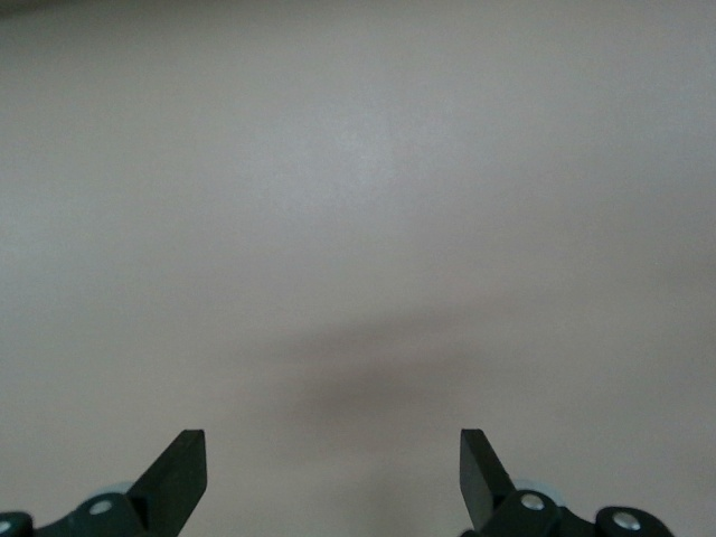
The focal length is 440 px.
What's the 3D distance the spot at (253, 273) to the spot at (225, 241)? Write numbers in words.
Fifty-eight millimetres.
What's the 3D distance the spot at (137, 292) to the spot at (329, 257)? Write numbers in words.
Two hundred seventy-three millimetres.
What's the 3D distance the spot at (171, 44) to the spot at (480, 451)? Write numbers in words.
Six hundred twenty-two millimetres.
